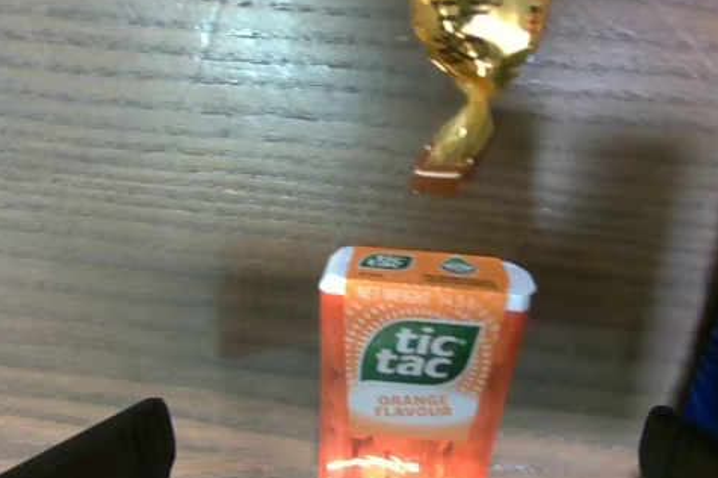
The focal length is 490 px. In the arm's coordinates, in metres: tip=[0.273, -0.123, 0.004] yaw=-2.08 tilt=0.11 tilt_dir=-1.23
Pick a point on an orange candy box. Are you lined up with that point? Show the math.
Orange candy box: at (423, 383)
Where the gripper would land: (397, 435)
Error right in the picture ≈ 0.005 m
Error up in the picture ≈ 0.013 m
Picture right, in the arm's axes = (cos(yaw), sin(yaw)) = (cos(-2.08), sin(-2.08)) = (-0.487, -0.873)
Picture up, in the arm's axes = (-sin(yaw), cos(yaw)) = (0.873, -0.487)
Move = error right × picture right + error up × picture up = 0.005 × (-0.487, -0.873) + 0.013 × (0.873, -0.487) = (0.009, -0.011) m
Target = tip + move = (0.273, -0.123) + (0.009, -0.011) = (0.282, -0.134) m
Length of the move = √(0.009² + (-0.011)²) = 0.014 m
Lined up (within 0.02 m)? 0.014 < 0.02, so yes
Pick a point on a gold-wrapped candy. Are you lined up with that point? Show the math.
Gold-wrapped candy: at (475, 26)
Where the gripper would land: (397, 435)
Error right in the picture ≈ 0.012 m
Error up in the picture ≈ 0.073 m
Picture right, in the arm's axes = (cos(yaw), sin(yaw)) = (cos(-2.08), sin(-2.08)) = (-0.487, -0.873)
Picture up, in the arm's axes = (-sin(yaw), cos(yaw)) = (0.873, -0.487)
Move = error right × picture right + error up × picture up = 0.012 × (-0.487, -0.873) + 0.073 × (0.873, -0.487) = (0.058, -0.046) m
Target = tip + move = (0.273, -0.123) + (0.058, -0.046) = (0.331, -0.169) m
Length of the move = √(0.058² + (-0.046)²) = 0.074 m
Lined up (within 0.02 m)? 0.074 ≥ 0.02, so no
